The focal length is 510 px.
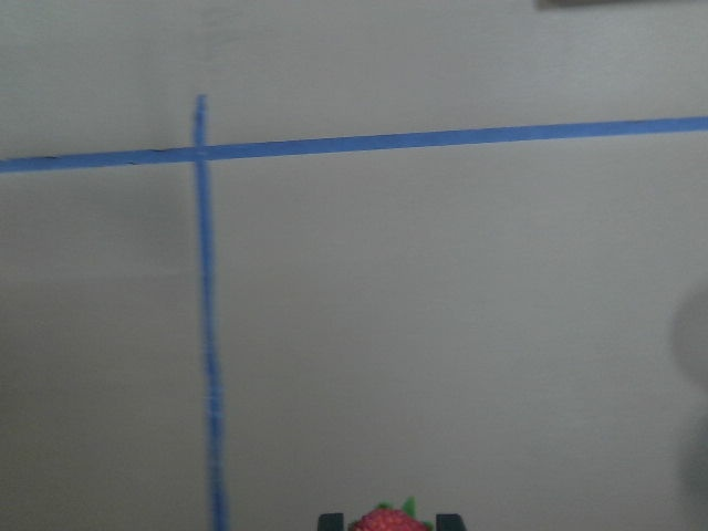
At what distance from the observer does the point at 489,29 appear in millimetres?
358

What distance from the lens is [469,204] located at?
36.1 centimetres

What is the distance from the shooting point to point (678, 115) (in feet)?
1.189

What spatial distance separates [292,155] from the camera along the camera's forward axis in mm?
357

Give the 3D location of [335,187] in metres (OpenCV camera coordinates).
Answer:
(-0.013, -0.057, 0.359)

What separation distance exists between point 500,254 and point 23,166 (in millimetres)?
336

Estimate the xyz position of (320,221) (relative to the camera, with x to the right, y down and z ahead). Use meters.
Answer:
(-0.024, -0.033, 0.359)

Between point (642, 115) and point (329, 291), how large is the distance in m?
0.253

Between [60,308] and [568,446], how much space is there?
14.58 inches

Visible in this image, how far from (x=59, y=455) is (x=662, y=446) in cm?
42.9

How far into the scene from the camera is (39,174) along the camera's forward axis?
0.354 metres

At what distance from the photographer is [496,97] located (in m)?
0.359

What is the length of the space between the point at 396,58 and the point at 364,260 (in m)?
0.142

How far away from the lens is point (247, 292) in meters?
0.359

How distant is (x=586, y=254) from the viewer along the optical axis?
36.4cm

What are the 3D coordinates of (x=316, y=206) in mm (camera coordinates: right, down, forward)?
(-26, -43, 359)

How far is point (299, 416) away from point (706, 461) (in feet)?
0.970

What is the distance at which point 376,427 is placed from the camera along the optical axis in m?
0.363
